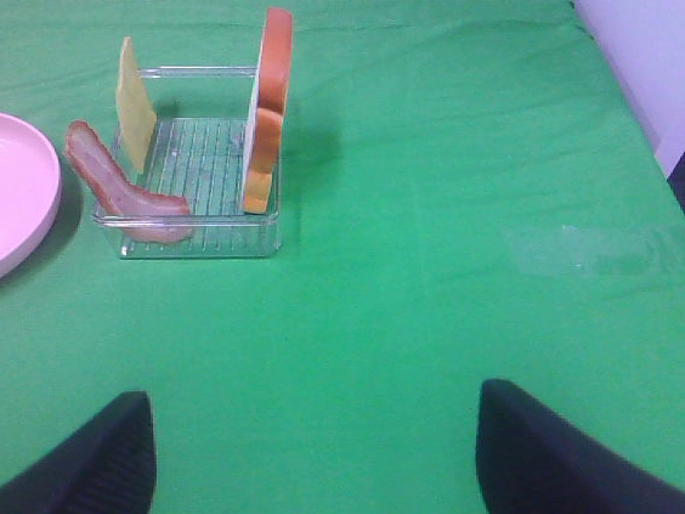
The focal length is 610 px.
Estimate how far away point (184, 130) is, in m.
0.56
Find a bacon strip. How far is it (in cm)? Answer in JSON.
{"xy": [123, 199], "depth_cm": 44.8}
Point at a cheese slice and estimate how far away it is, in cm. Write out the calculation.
Pixel: (136, 116)
Endpoints: (125, 38), (144, 165)
Size in the image = √((144 - 125)² + (165 - 38)²) = 128 px
Real size ≈ 10.4 cm
Distance = focal length × real size / size in the image = 610 × 10.4 / 128 = 49.6 cm
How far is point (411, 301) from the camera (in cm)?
43.9
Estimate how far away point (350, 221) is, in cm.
49.0
